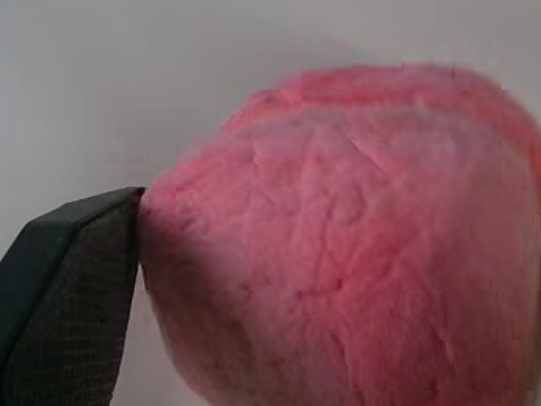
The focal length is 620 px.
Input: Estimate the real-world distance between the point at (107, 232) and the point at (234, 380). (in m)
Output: 0.026 metres
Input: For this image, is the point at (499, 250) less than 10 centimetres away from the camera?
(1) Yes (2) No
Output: 1
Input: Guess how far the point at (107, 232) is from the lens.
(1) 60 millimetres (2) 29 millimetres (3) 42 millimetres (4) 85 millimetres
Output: 4
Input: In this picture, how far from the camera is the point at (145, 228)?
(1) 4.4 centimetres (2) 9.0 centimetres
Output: 2
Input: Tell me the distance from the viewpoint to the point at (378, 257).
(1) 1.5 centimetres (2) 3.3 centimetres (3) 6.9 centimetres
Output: 3
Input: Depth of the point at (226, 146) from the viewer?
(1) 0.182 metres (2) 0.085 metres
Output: 2
